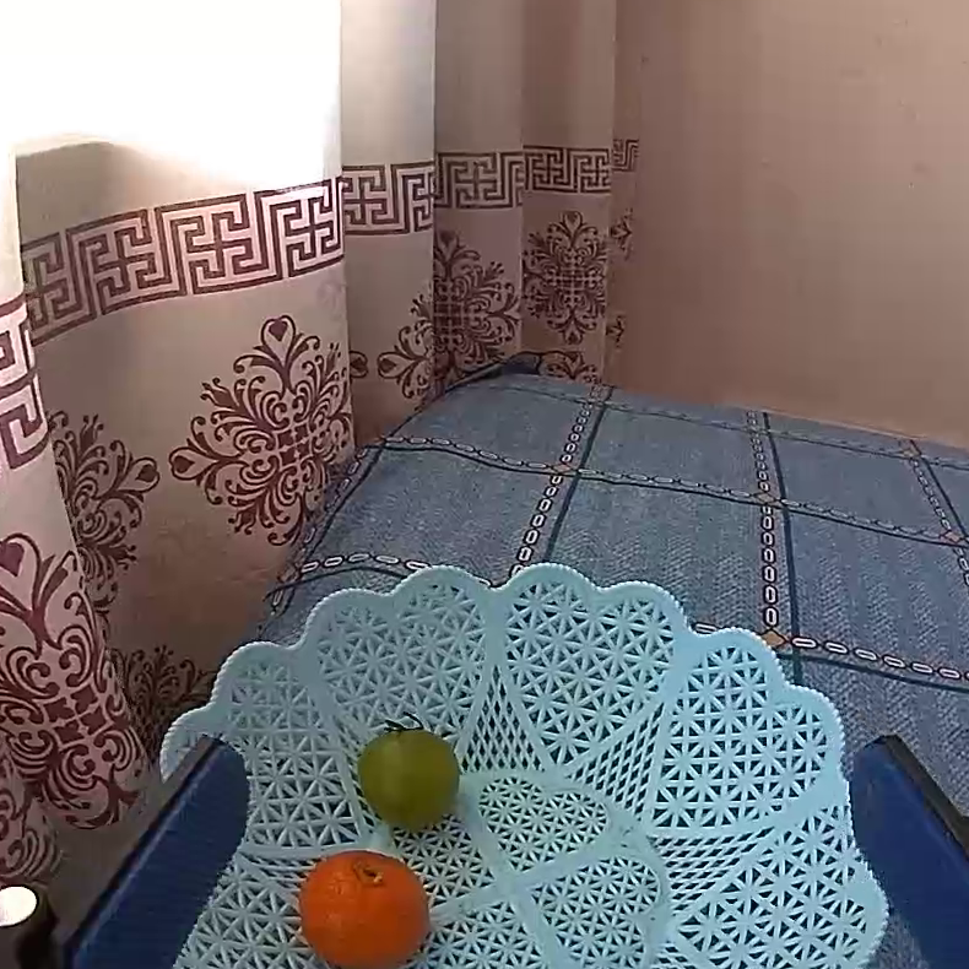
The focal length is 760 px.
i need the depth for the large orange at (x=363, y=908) About 19.1 cm
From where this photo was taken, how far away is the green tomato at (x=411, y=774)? About 24.0 cm
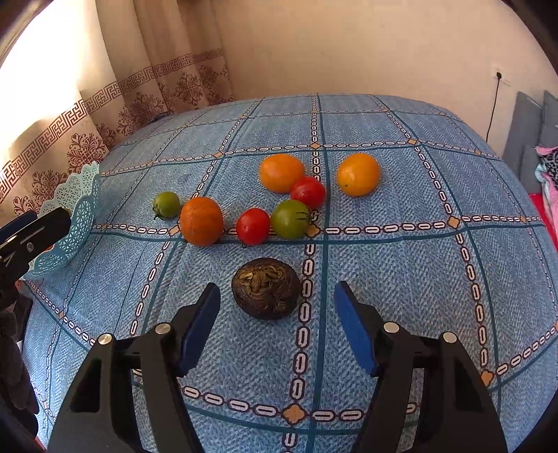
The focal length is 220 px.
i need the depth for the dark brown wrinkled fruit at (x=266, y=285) About 11.7 cm
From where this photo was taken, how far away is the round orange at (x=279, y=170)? About 18.3 cm
